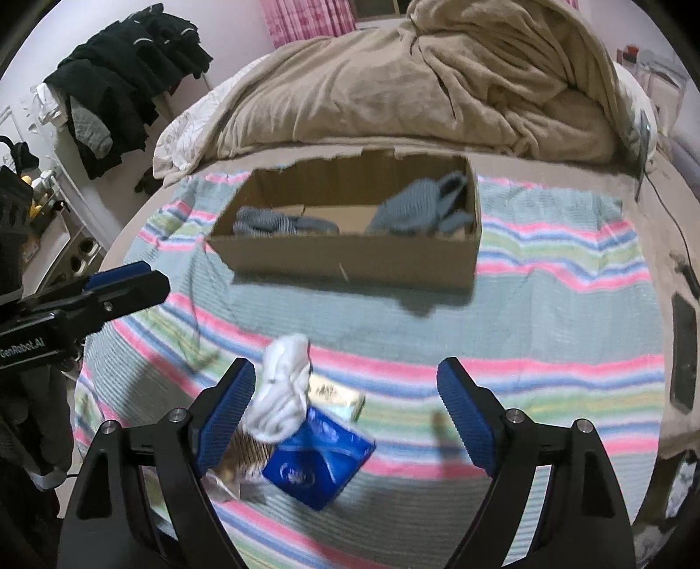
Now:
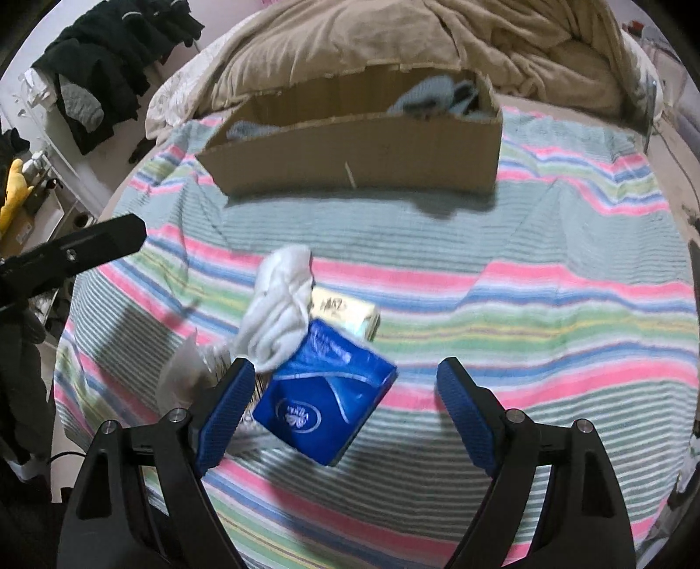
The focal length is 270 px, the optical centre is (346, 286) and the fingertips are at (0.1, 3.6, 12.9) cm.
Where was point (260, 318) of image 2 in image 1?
[269, 407]
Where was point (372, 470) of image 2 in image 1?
[354, 516]
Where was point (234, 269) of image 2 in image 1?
[242, 344]
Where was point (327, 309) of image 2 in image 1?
[322, 394]
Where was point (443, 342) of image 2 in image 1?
[413, 425]
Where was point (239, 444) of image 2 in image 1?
[248, 490]
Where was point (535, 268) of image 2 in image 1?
[499, 362]
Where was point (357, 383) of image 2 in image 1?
[343, 456]
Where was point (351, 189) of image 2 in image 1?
[344, 282]
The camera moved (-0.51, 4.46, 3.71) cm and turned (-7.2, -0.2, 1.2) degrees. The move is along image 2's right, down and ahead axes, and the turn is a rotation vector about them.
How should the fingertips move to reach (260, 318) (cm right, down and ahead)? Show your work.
Match in image 1: (269, 407)
Lens distortion: too large to triangulate
Estimated depth ≈ 13.7 cm
Right of the camera ≈ -4.5 cm
Down from the camera ≈ 1.7 cm
Offset = (right, down, depth) − fingertips = (-4.5, 1.7, 13.7) − (0.1, 3.6, 12.9) = (-4.6, -1.9, 0.8) cm
If I closed now, would that point be between the fingertips? maybe
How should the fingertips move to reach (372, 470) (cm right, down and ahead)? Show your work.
Match in image 1: (354, 516)
Lens distortion: significant, but it mostly cancels in the depth
Corrected for the turn = (354, 516) rotated by (7.2, 0.2, -1.2) degrees = (358, 463)
Parallax in x = 358 − 372 = -14 px
Pixels from centre = 358 − 346 = 12 px
Depth = (focal length × move right − pixels from centre × move ahead) ÷ parallax = (270 × (-0.51) − 12 × 3.71) ÷ (-14) = (-137.7 − 44.52) ÷ (-14) = -182.22 ÷ (-14) = 13.0 cm
Right of the camera ≈ 1.5 cm
Down from the camera ≈ 10.7 cm
Offset = (right, down, depth) − fingertips = (1.5, 10.7, 13.0) − (0.1, 3.6, 12.9) = (1.4, 7.1, 0.1) cm
If I closed now, would that point be between the fingertips? no
